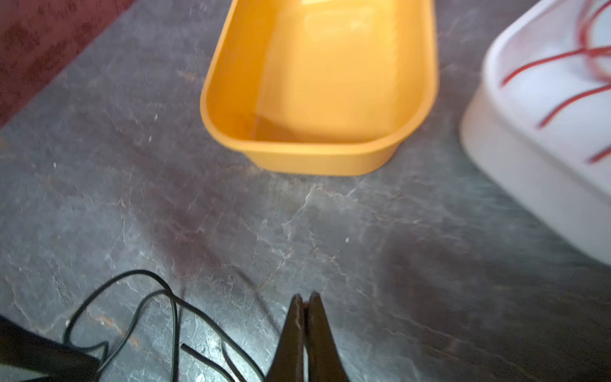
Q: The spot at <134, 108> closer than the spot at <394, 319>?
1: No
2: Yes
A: 1
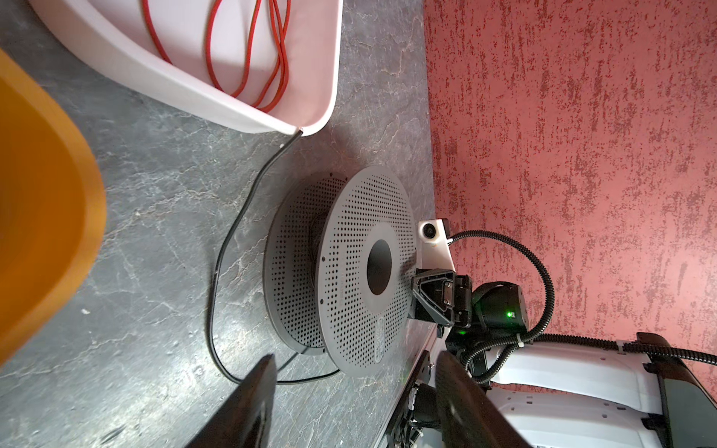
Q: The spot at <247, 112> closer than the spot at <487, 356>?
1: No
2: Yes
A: 2
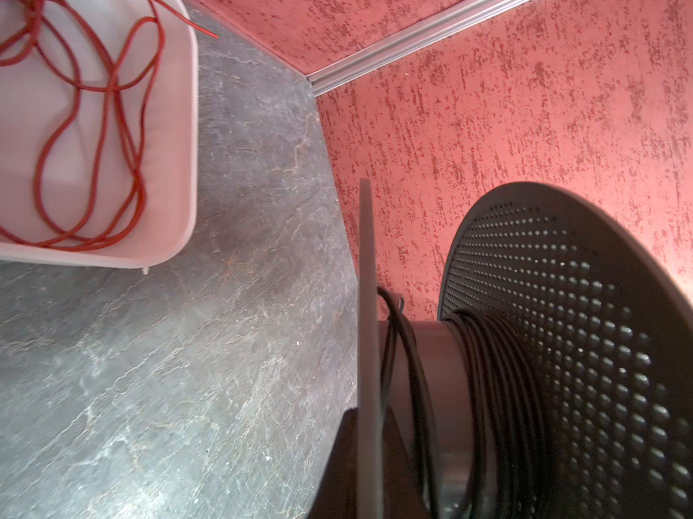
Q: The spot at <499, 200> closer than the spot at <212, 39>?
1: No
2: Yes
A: 2
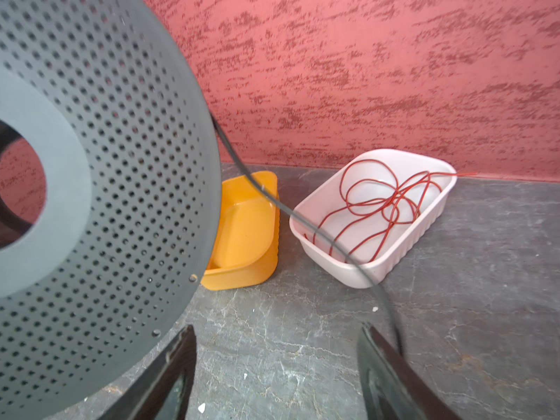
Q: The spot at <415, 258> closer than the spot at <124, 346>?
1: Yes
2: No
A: 2
